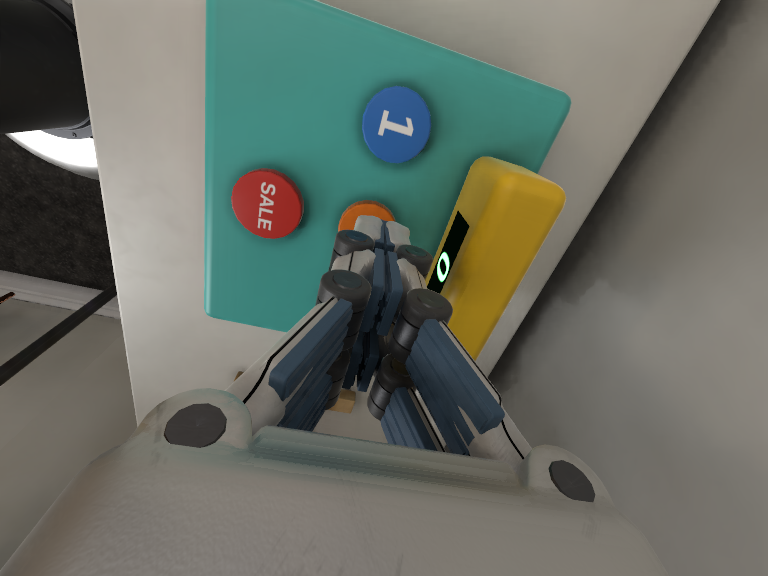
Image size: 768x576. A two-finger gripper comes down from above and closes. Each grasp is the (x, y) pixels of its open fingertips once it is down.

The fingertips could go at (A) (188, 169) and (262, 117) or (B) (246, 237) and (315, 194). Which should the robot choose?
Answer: B

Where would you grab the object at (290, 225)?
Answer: [[225, 161], [309, 239]]

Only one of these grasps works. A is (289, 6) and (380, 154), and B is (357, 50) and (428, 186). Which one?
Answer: B

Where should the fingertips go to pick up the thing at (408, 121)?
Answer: [[353, 160], [442, 87]]

